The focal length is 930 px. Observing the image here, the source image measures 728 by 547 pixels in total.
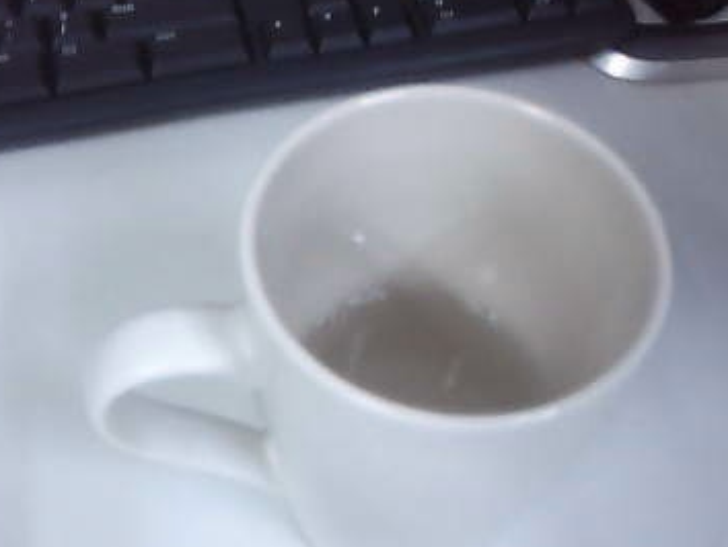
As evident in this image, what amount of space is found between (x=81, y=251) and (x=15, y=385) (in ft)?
0.178

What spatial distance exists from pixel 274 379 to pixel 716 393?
0.602 feet

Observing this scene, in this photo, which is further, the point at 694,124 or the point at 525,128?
the point at 694,124

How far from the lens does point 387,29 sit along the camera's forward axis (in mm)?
361

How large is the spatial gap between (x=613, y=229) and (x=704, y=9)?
23.3cm

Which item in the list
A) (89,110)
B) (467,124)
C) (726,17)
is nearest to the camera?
(467,124)

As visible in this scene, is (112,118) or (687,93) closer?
(112,118)

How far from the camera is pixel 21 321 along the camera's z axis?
1.012 feet

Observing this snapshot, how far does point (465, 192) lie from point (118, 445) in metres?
0.102

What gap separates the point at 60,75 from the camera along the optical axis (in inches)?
13.37

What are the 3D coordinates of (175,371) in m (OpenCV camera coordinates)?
(-0.039, 0.020, 0.194)

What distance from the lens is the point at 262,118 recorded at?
36.6cm

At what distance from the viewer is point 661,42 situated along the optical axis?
1.267 feet

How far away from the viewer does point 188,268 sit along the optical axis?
1.066 feet

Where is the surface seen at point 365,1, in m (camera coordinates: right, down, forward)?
(0.000, -0.105, 0.368)

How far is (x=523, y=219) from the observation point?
223mm

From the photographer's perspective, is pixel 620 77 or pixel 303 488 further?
pixel 620 77

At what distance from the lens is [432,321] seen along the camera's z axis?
0.266 meters

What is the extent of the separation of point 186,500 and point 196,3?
192 millimetres

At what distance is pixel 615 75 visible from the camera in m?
0.384

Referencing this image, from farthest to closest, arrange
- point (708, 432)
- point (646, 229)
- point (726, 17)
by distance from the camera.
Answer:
point (726, 17) → point (708, 432) → point (646, 229)

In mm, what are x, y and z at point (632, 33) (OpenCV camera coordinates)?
(106, -95, 380)

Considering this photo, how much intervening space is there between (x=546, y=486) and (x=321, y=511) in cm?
8.6
